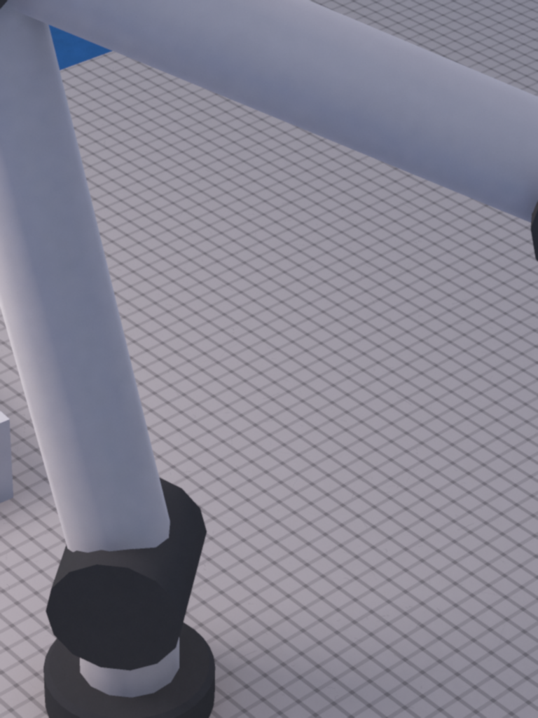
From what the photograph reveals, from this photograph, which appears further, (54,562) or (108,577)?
(54,562)

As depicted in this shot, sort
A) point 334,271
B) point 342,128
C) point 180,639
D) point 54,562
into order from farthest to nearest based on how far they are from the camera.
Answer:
point 334,271
point 54,562
point 180,639
point 342,128

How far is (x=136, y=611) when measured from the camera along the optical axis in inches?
55.99

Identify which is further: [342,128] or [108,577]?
[108,577]

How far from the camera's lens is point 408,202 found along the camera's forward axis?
209.9cm

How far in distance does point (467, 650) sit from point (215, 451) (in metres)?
0.29

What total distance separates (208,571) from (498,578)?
0.708 ft

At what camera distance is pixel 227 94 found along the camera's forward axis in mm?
1237

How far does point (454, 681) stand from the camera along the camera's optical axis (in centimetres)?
155.7

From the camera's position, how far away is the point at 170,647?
4.709 feet

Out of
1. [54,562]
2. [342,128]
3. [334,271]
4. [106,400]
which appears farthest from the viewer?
[334,271]

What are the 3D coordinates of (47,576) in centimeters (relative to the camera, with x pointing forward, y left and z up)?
(164.0, 16.3, -16.0)

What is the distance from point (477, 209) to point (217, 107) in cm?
31.3

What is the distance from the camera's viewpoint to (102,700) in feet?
4.87

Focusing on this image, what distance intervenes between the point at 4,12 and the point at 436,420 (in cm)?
70.0

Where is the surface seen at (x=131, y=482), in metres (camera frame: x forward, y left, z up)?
(1.396, 0.087, -0.077)

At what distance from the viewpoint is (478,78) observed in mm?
1246

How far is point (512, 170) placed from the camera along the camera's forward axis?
4.065ft

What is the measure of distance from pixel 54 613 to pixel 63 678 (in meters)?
0.08

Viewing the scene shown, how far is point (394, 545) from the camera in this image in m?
1.68

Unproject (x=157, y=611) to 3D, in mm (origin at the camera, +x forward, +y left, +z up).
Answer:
(1419, 71, -161)

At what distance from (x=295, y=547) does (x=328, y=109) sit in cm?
52.8
